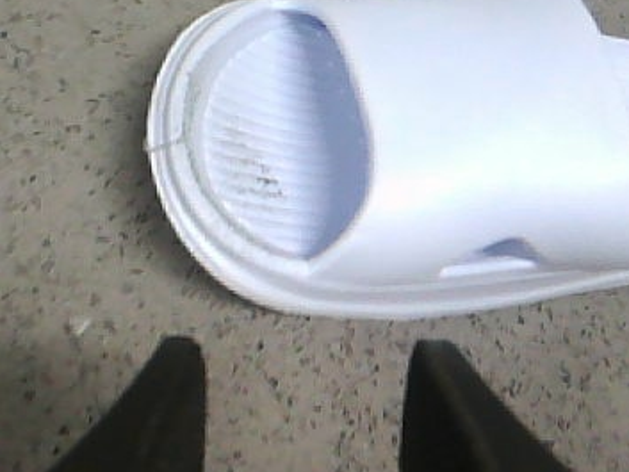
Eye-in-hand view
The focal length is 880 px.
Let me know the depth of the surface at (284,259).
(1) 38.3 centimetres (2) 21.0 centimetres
(2) 21.0 centimetres
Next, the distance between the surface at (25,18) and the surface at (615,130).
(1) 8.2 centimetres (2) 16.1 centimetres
(2) 16.1 centimetres
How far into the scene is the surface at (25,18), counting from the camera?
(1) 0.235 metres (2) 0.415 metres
(1) 0.235 metres
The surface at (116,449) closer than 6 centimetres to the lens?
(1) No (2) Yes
(1) No
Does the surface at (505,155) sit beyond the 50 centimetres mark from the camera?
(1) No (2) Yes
(1) No
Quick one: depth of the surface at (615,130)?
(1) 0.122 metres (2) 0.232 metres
(2) 0.232 metres
